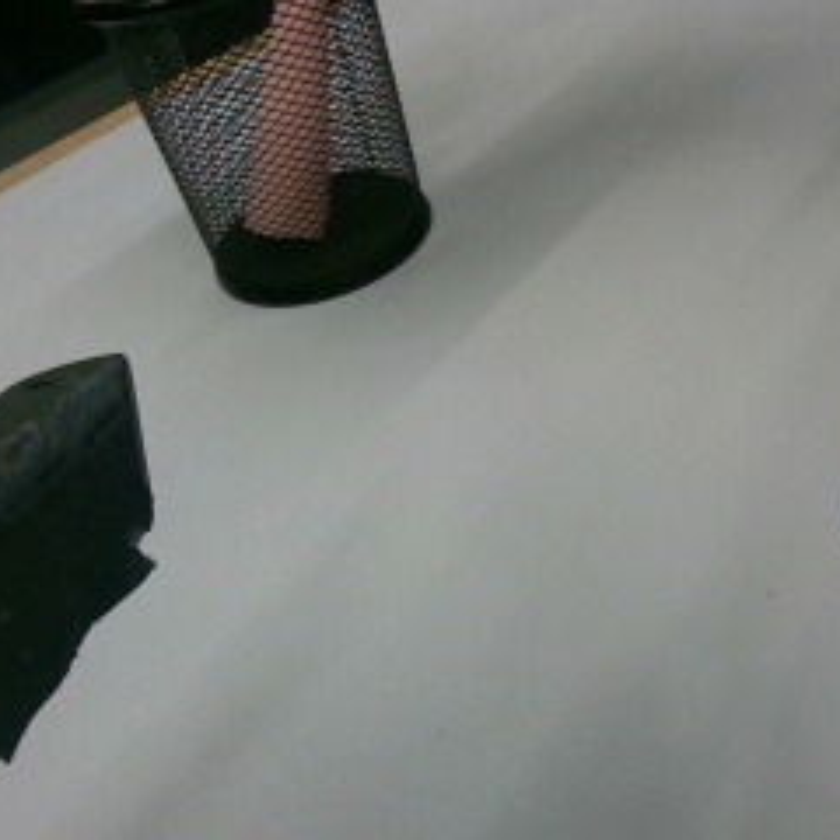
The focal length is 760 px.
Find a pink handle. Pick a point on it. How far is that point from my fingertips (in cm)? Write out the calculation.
Where the fingertips would meet: at (512, 433), depth: about 11.2 cm
Pink handle: at (288, 183), depth: about 25.0 cm
Forward = object depth - fingertip depth = 25.0 - 11.2 = 13.8 cm
Right of the fingertips: about -6.1 cm
Down from the fingertips: about -8.0 cm
Straight-line distance = sqrt(forward^2 + right^2 + down^2) = sqrt(13.8^2 + (-6.1)^2 + (-8.0)^2) = 17.1 cm
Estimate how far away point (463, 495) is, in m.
0.184
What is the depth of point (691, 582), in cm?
15.5
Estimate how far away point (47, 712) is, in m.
0.164
